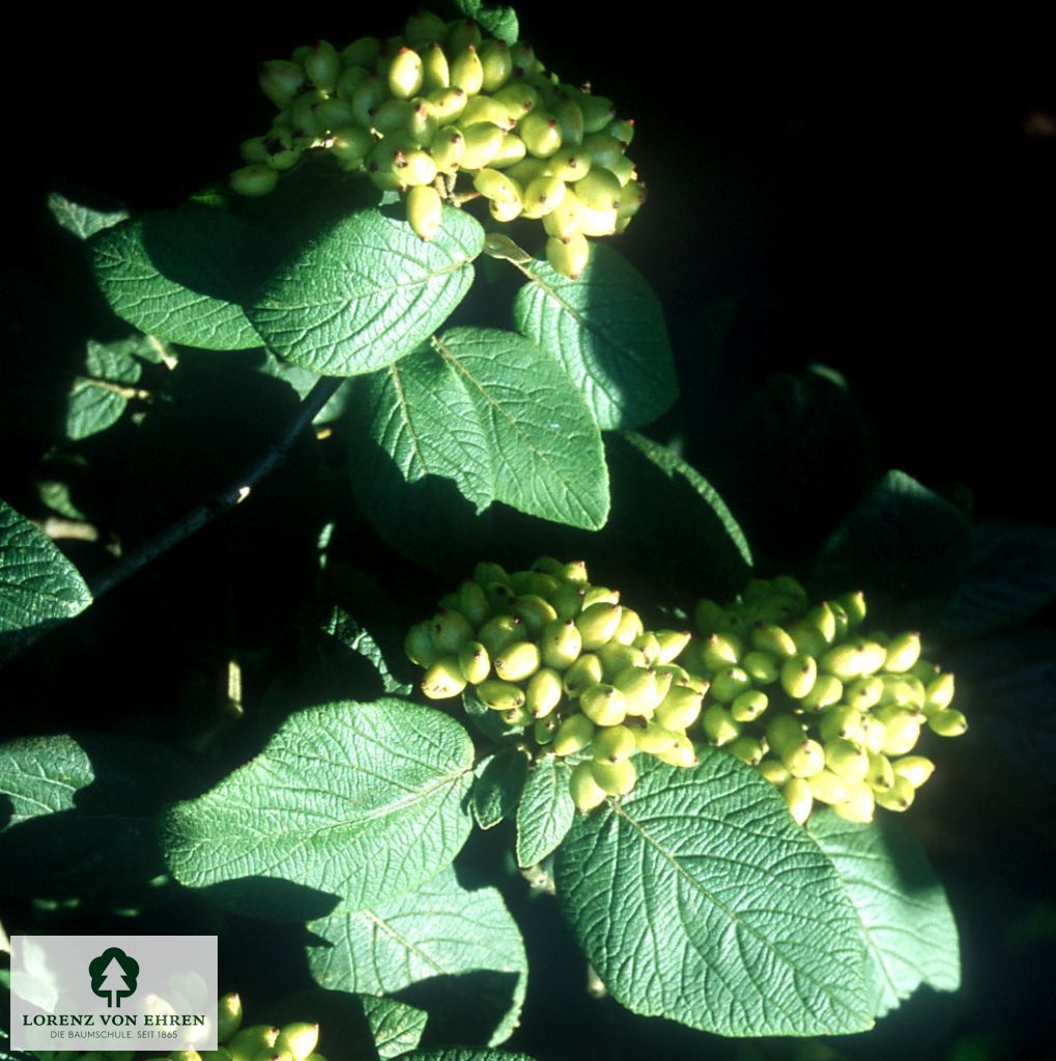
**Question:** I'm about to grab the green leaf near (714,908). How wide is it (inches)? Tell me briefly.
**Answer:** About 2.2 inches across.

**Question:** What would the berry cluster near (454,133) measure tip to tip (inches)? Tell me briefly.
**Answer:** 3.2 inches, roughly.

